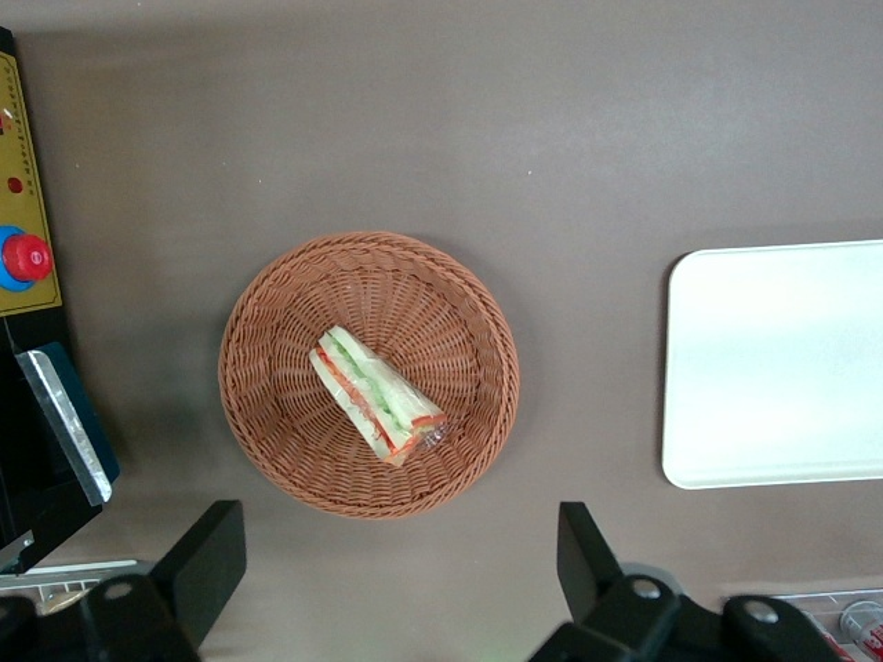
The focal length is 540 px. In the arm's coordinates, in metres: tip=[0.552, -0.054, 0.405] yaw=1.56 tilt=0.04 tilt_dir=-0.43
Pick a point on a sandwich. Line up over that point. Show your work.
Sandwich: pixel (375, 393)
Where the gripper would land: (437, 312)
Gap right in the image ~ -0.053 m
Gap up in the image ~ -0.062 m
Image right, in the arm's axes = (cos(yaw), sin(yaw)) = (cos(1.56), sin(1.56)) = (0.011, 1.000)
Image up, in the arm's axes = (-sin(yaw), cos(yaw)) = (-1.000, 0.011)
Move = gap right * image right + gap up * image up = -0.053 * (0.011, 1.000) + (-0.062) * (-1.000, 0.011) = (0.061, -0.054) m
Goal = tip + move = (0.552, -0.054) + (0.061, -0.054) = (0.613, -0.108) m
Distance to move = sqrt(0.061**2 + (-0.054)**2) = 0.081 m
Already lined up (within 0.02 m)? 0.081 >= 0.02, so no
